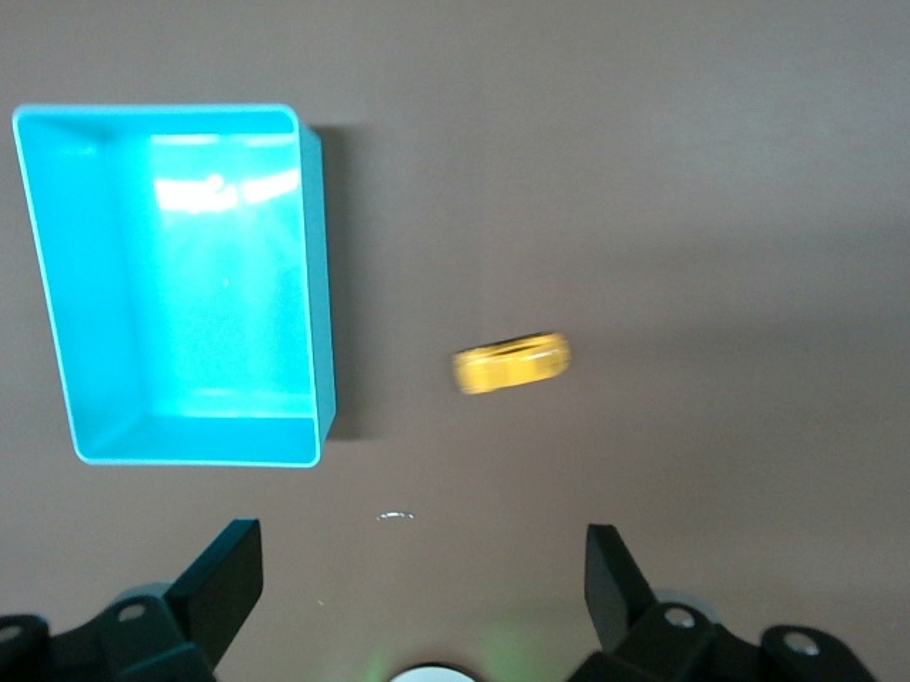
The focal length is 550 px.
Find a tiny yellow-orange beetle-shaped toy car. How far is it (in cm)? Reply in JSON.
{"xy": [512, 364], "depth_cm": 58.8}
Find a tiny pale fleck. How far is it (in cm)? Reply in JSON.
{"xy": [394, 516], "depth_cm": 64.7}
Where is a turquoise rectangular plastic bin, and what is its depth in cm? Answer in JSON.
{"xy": [316, 284], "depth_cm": 53.2}
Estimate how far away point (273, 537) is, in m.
0.660
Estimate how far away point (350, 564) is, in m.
0.665
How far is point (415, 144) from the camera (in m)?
0.544
